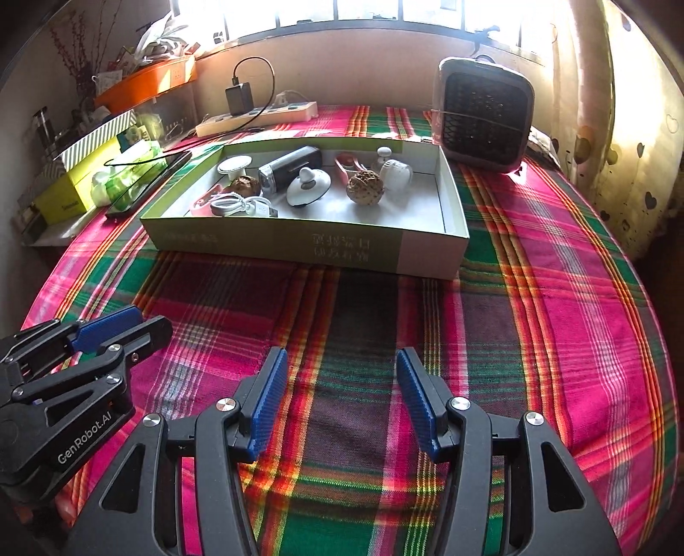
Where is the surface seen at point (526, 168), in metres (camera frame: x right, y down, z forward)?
(0.267, -0.169, 0.279)

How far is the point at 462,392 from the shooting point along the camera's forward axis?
0.365ft

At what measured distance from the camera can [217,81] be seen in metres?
0.46

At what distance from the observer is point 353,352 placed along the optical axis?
0.13 meters

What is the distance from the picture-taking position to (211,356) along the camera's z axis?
0.13m

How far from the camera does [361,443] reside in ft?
0.33

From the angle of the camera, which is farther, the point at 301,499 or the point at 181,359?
the point at 181,359

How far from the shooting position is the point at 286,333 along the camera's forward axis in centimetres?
13.8

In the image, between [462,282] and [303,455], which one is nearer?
[303,455]

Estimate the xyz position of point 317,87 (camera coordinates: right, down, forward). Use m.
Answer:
(-0.051, -0.453, 0.474)

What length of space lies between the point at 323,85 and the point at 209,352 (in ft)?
1.96

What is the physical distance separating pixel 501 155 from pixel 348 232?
8.92 inches

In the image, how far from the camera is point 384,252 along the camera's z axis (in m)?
0.15

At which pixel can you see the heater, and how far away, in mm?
(483, 116), 204 mm

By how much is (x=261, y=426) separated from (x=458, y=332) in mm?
110

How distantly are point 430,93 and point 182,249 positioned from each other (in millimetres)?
570

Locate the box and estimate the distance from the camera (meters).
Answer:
[299,246], 0.156 meters

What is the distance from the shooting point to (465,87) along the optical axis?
19.2 centimetres

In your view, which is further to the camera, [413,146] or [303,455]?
[413,146]

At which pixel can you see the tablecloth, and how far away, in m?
(535, 325), 0.129 m
